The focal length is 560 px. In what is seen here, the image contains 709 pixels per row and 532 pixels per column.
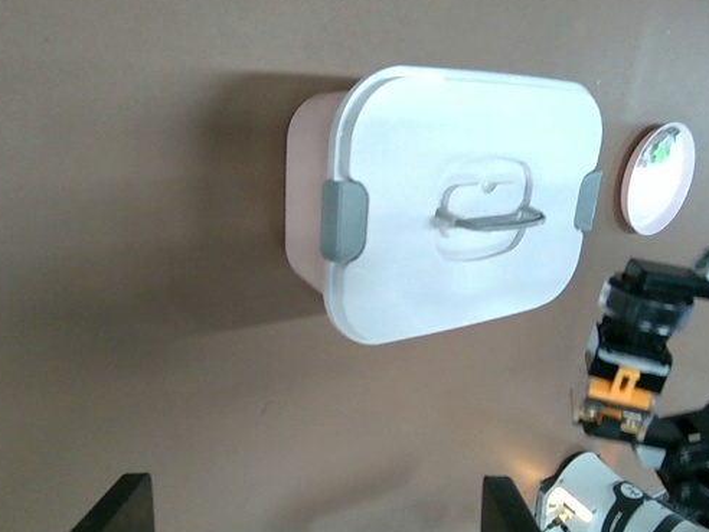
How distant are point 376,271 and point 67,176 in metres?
0.27

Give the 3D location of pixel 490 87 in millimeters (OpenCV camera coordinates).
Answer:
(118, -154, 492)

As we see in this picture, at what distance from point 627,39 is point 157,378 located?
77.3 cm

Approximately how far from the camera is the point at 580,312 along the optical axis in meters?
0.94

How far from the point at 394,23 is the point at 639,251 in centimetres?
64.0

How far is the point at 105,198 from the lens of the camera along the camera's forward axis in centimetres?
49.3

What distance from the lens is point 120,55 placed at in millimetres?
470

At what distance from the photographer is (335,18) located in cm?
56.3

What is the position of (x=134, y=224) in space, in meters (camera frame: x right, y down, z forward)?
(-0.201, -0.038, 0.512)

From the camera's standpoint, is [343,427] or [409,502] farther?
[409,502]

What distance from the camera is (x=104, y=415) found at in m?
0.54

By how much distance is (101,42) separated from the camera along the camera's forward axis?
460mm

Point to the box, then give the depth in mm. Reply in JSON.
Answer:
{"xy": [463, 204], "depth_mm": 513}

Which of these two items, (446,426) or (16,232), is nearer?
(16,232)

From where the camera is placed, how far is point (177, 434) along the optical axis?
0.59 metres

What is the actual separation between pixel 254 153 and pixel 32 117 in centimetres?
19.2

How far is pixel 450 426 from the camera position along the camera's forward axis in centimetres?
83.7

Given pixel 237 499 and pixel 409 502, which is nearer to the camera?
pixel 237 499
